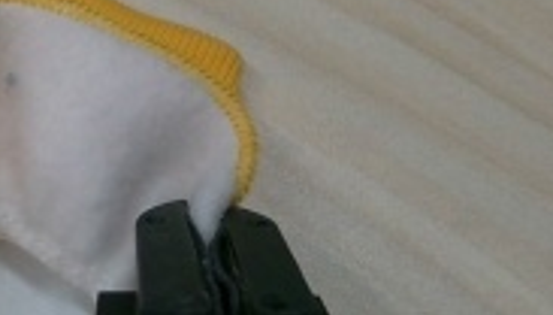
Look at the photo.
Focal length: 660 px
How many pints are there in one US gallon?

Eight pints

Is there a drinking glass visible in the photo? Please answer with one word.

No

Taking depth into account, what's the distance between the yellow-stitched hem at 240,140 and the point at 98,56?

2.7 cm

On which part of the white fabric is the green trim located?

The trim along its edge is yellow.

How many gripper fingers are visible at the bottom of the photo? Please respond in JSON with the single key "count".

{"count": 2}

